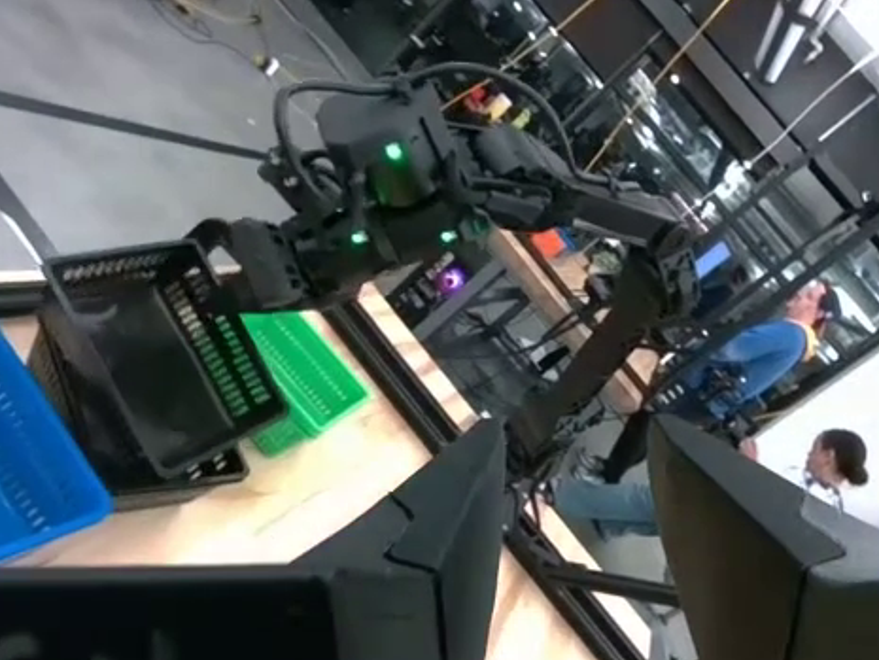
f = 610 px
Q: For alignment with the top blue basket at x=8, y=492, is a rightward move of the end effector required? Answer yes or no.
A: no
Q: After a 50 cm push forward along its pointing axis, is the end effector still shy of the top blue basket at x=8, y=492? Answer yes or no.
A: no
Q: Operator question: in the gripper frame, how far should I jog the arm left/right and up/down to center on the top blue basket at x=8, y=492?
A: left 31.9 cm; down 15.6 cm
